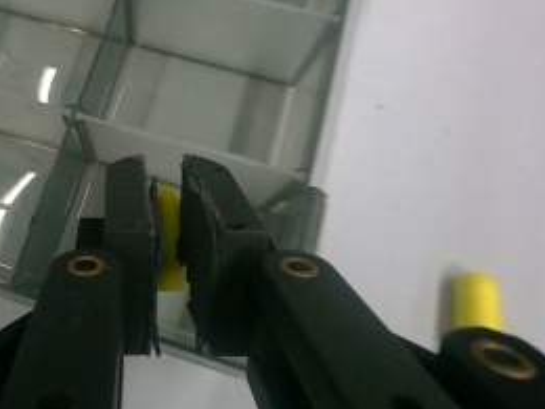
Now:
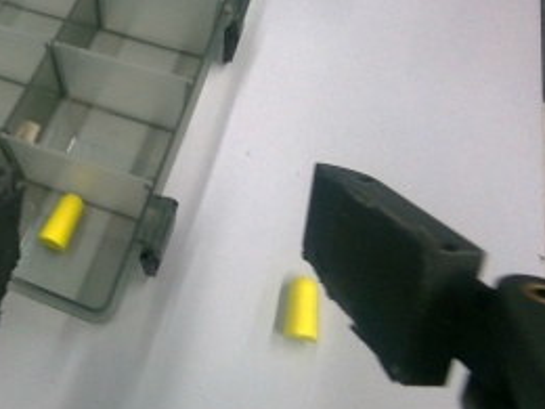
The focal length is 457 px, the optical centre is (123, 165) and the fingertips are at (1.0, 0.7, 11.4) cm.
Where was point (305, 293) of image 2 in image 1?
[478, 290]
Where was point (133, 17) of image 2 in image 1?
out of view
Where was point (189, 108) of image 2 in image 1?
[331, 57]
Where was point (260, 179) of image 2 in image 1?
[401, 141]
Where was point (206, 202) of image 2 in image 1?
[333, 176]
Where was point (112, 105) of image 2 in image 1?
[198, 52]
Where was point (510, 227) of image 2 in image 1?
out of view
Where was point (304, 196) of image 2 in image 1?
[461, 161]
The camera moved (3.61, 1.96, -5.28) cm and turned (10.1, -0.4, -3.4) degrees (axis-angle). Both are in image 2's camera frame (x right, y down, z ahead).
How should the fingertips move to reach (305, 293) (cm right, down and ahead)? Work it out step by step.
Same point in image 1: (478, 290)
Lens distortion: small
With the camera's turn undone = (478, 290) rotated by (-10.1, 0.4, 3.4) degrees = (498, 406)
Shift in x = 498 - 305 = 193 px
Pixels from centre = 498 - 123 = 375 px
Depth = (focal length * move right - pixels from centre * move ahead) / shift = (457 * 3.61 - 375 * (-5.28)) / 193 = (1649.77 - (-1980)) / 193 = 3629.77 / 193 = 18.8 cm
Right of the camera = (x - centre x) * depth / focal length = (305 - 123) * 18.8 / 457 = 7.5 cm
Down from the camera = (y - centre y) * depth / focal length = (293 - 165) * 18.8 / 457 = 5.3 cm
From the fingertips = (right, down, depth) - fingertips = (7.5, 5.3, 18.8) - (1.0, 0.7, 11.4) = (6.5, 4.6, 7.4) cm
Would closing now pinch that exact spot? no
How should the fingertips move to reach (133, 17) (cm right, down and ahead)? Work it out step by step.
Same point in image 1: out of view, so can't triangulate
Depth by eye ~ 23.6 cm
Right of the camera = (x - centre x) * depth / focal length = (133 - 123) * 23.6 / 457 = 0.5 cm
Down from the camera = (y - centre y) * depth / focal length = (17 - 165) * 23.6 / 457 = -7.6 cm
From the fingertips = (right, down, depth) - fingertips = (0.5, -7.6, 23.6) - (1.0, 0.7, 11.4) = (-0.5, -8.3, 12.2) cm
Would closing now pinch that exact spot? no
